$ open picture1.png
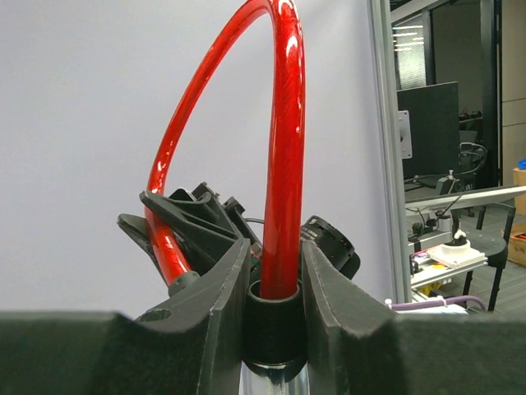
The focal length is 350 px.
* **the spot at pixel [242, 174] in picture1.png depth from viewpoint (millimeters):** 674
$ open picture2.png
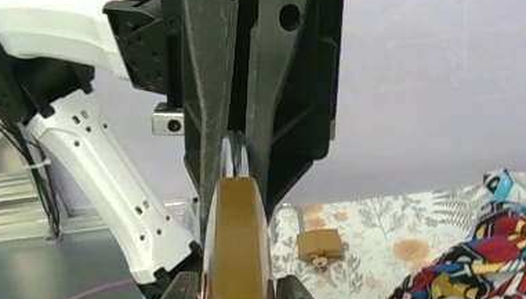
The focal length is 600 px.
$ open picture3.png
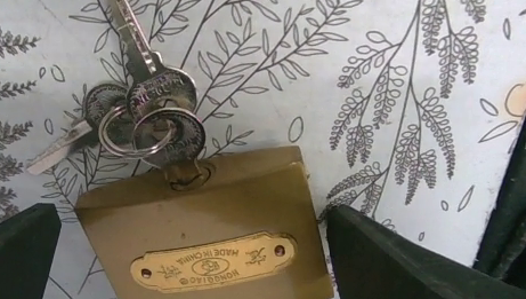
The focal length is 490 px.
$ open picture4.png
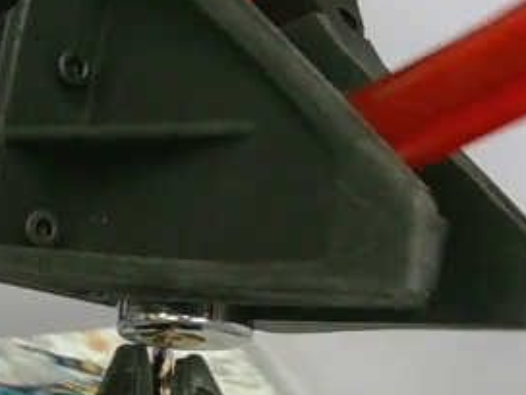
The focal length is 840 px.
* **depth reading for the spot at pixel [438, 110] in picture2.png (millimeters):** 864
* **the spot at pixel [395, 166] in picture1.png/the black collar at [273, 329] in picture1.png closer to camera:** black collar at [273, 329] in picture1.png
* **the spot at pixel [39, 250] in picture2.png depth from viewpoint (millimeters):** 893
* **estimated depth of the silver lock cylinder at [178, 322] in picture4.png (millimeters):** 133
